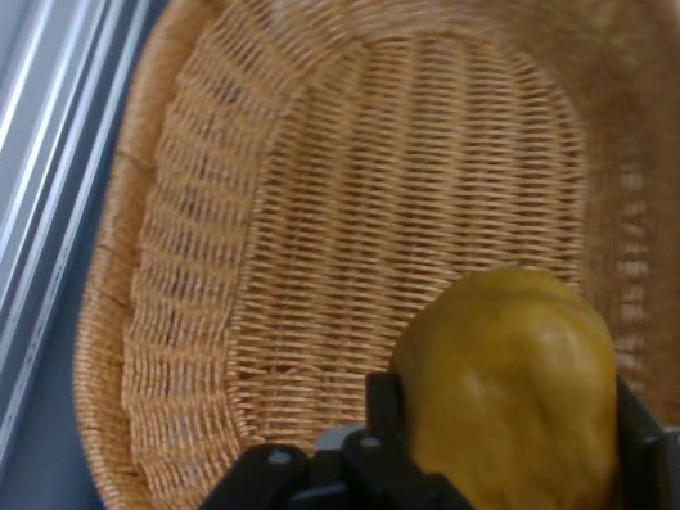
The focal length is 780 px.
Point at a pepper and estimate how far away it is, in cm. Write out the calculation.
Pixel: (513, 395)
Opposite edges: (406, 402), (616, 399)
Apparent size = sqrt((616 - 406)**2 + (402 - 399)**2) = 210 px
True size ~ 4.1 cm
Depth = focal length * true size / apparent size = 780 * 4.1 / 210 = 15.2 cm
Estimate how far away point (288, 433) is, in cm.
38.1
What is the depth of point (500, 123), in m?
0.409
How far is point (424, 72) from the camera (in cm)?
42.5
